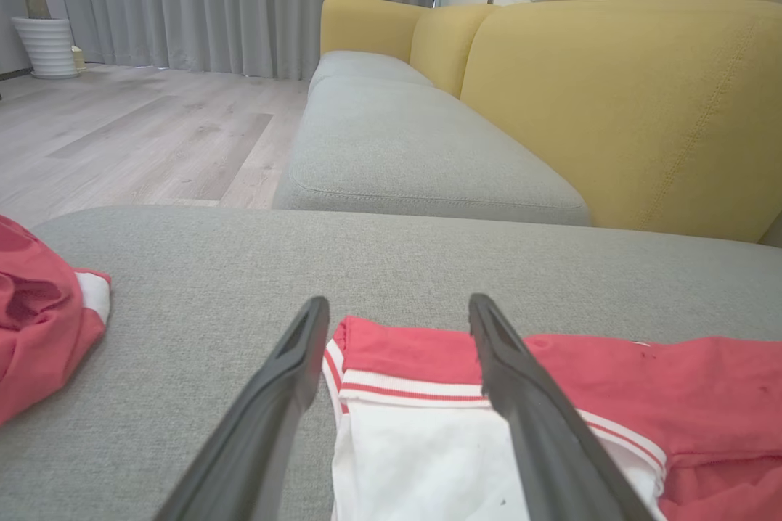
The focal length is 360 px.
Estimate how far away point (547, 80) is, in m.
0.865
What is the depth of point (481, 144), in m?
0.746
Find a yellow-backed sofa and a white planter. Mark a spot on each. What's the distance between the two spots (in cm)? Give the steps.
Yellow-backed sofa: at (658, 107), depth: about 56.3 cm
White planter: at (47, 45), depth: about 225.8 cm
Gap in the image plane: about 311.0 cm
Depth gap = 225.8 - 56.3 = 169.5 cm
Distance = sqrt(gap in the image plane^2 + depth gap^2) = sqrt(311.0^2 + 169.5^2) = 354.2 cm
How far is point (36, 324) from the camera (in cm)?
17.5
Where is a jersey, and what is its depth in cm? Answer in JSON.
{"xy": [730, 390], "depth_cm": 20.5}
